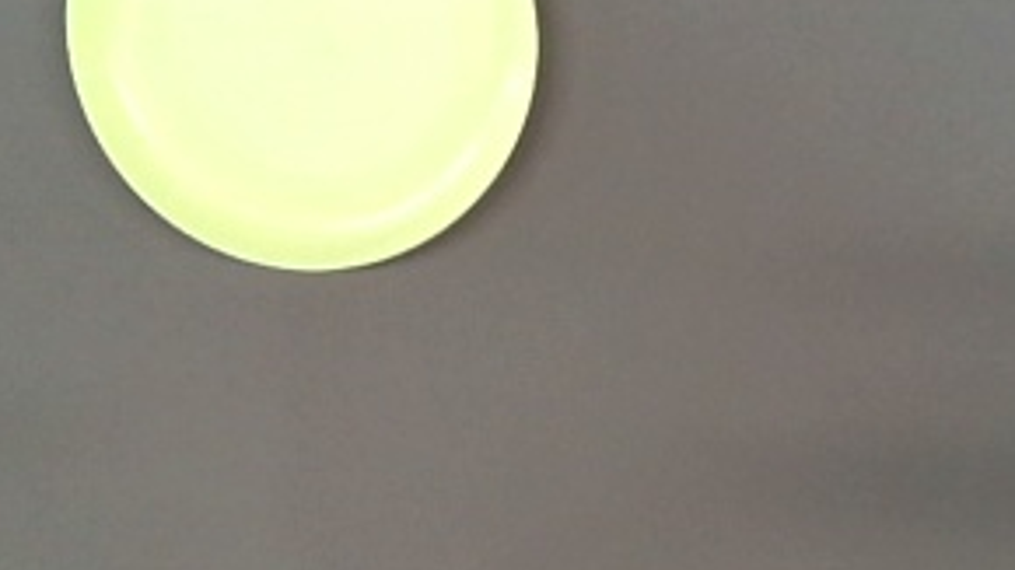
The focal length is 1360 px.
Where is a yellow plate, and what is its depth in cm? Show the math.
Pixel: (302, 12)
Edge pixels: (68, 29), (537, 29)
Apparent size = 537 - 68 = 469 px
Real size ~ 18.6 cm
Depth = focal length * real size / apparent size = 1360 * 18.6 / 469 = 53.9 cm
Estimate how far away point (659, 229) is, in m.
0.577
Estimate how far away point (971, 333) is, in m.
0.593
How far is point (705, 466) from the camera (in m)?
0.611
